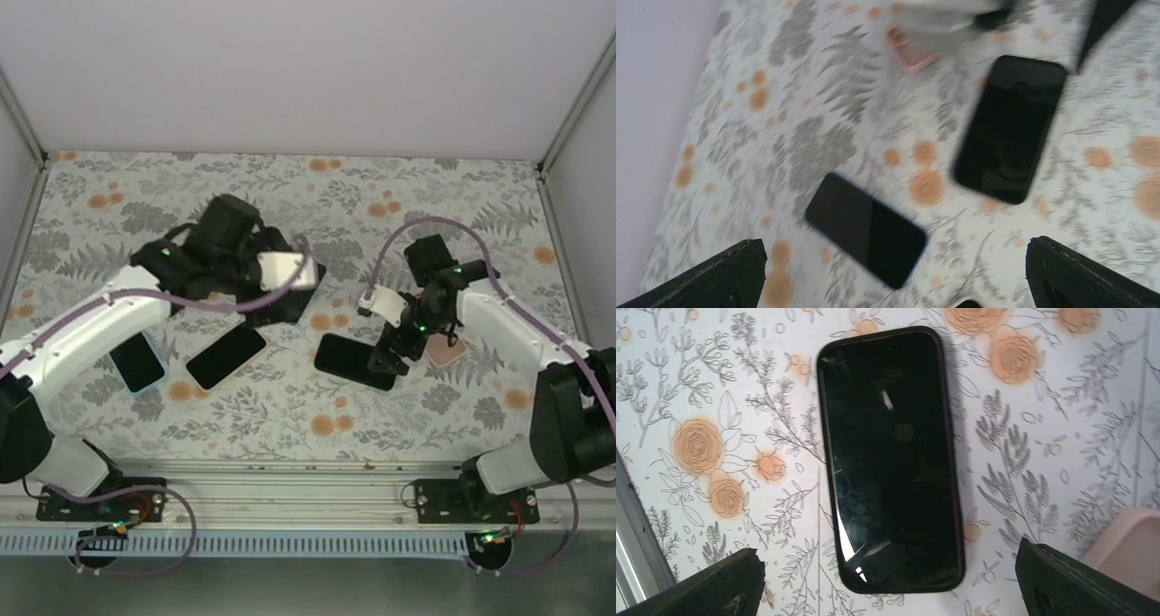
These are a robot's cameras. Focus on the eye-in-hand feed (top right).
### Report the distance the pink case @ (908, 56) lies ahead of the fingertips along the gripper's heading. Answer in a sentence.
Projected onto the approach axis, the distance from the fingertips to the pink case @ (908, 56) comes to 30.4 centimetres.

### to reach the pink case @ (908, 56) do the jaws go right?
yep

